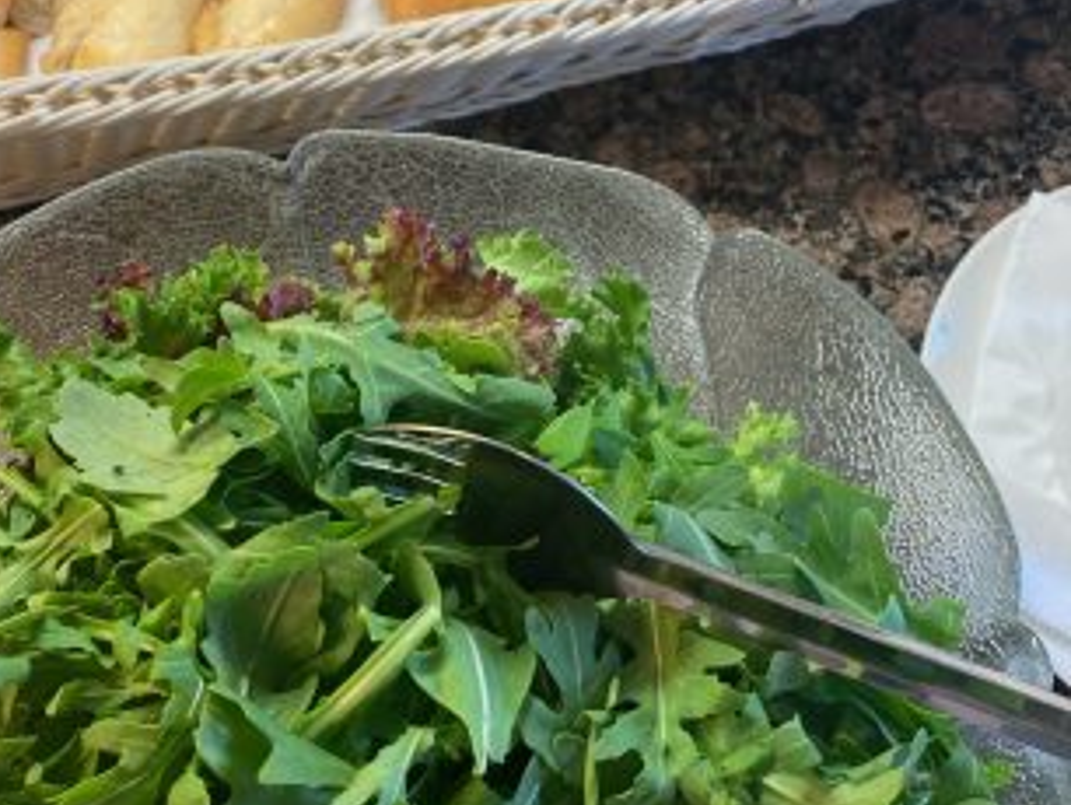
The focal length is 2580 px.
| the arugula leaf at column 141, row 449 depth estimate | 0.80 metres. |
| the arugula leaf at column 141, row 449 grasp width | 0.03 metres. |
